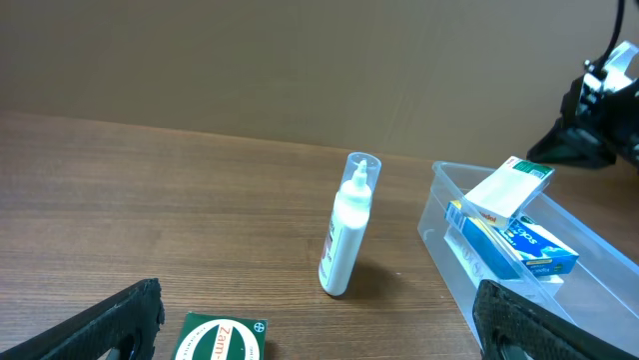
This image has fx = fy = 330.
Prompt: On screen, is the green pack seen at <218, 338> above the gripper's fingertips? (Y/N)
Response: N.

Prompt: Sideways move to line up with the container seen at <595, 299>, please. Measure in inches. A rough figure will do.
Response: Right by 10 in.

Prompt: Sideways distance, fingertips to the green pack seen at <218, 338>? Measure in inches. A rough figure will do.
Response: Left by 3 in.

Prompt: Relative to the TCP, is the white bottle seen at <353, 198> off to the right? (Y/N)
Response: Y.

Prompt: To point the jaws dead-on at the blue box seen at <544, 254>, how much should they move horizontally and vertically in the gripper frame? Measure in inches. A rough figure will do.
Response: Right by 9 in and down by 5 in.

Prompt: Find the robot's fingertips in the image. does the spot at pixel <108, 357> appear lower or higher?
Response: Lower.

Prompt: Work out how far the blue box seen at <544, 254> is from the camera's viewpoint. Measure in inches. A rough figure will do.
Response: About 12 in.

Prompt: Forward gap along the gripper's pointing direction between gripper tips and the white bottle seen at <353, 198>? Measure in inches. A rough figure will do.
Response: About 7 in.

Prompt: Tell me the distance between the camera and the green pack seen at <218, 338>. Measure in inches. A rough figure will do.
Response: About 9 in.

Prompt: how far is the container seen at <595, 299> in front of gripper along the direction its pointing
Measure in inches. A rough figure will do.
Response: About 6 in.

